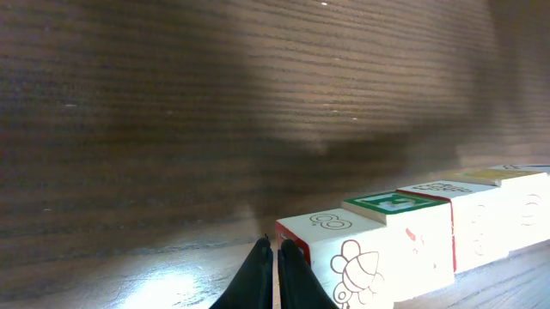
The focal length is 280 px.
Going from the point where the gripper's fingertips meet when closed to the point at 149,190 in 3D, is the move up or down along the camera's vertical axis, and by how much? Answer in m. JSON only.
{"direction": "up", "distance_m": 0.020}

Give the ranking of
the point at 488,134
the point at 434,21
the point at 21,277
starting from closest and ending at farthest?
the point at 21,277 → the point at 434,21 → the point at 488,134

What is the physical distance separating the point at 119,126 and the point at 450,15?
0.21 m

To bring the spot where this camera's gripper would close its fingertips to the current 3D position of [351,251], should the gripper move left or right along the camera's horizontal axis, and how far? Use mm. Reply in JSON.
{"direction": "right", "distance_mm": 24}

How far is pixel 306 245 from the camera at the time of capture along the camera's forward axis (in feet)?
0.28

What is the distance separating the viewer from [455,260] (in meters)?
0.11

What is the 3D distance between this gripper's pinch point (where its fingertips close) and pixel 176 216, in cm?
4.2

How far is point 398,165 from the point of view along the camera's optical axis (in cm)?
16.8

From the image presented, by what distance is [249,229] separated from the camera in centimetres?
12.4

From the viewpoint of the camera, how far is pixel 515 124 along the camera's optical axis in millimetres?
234

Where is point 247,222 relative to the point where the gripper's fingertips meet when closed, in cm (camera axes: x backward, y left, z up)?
(-2.8, 1.2, 0.4)

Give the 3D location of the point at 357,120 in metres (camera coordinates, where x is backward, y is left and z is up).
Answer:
(-0.150, -0.043, 0.018)

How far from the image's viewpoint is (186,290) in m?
0.11

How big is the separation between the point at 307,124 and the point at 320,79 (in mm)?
23

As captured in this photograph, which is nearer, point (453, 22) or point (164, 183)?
point (164, 183)

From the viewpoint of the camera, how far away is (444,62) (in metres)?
0.18

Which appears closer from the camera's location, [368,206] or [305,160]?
[368,206]

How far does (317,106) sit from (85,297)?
121 millimetres

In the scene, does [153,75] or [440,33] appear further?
[440,33]

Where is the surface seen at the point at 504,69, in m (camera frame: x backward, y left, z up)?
(-0.219, -0.180, 0.067)

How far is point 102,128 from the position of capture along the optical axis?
0.10 metres

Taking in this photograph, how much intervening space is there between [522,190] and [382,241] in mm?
85

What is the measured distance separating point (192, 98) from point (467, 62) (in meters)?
0.19

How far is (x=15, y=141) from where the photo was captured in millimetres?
85

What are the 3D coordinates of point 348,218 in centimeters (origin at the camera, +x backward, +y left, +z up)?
(-10.5, -2.7, -2.4)

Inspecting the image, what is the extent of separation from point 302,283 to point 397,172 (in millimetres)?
124

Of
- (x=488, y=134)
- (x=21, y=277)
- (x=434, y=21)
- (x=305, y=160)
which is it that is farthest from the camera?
(x=488, y=134)
